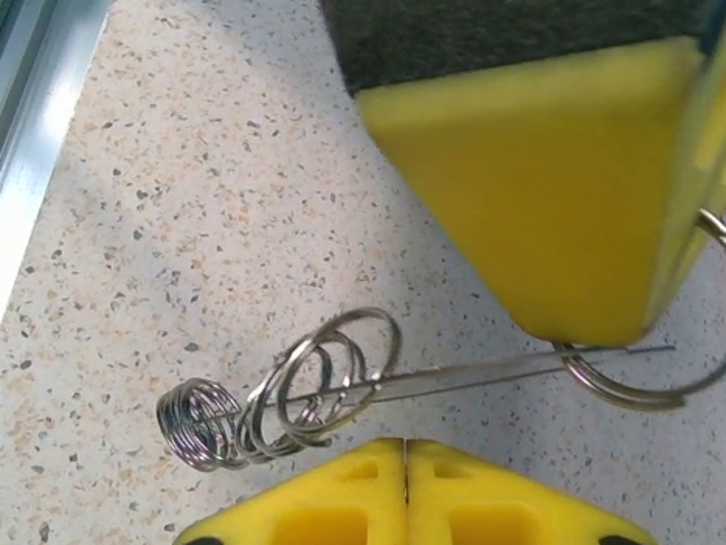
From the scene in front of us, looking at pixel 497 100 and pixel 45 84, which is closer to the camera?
pixel 497 100

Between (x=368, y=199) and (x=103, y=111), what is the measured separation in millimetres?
116

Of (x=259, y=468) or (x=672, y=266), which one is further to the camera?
(x=259, y=468)

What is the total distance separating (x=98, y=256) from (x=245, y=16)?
0.13 m

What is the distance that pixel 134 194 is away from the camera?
0.785 ft

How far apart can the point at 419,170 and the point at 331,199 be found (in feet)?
0.70

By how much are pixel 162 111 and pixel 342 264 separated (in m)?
0.10

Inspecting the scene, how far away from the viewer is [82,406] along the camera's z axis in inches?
8.42

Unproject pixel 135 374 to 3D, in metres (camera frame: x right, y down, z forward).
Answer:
(-0.081, 0.036, 0.223)

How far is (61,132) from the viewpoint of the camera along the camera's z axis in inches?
9.30

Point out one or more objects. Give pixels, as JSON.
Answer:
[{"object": "keyring", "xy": [522, 370]}]

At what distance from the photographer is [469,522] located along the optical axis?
0.236 feet

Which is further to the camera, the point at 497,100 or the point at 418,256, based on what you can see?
the point at 418,256

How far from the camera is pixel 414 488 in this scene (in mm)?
75

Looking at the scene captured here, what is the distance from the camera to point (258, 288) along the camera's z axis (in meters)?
0.25

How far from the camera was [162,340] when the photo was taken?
0.23 metres

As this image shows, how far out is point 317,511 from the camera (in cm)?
7.3

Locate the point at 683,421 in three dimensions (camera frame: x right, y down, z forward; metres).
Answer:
(0.173, 0.081, 0.321)
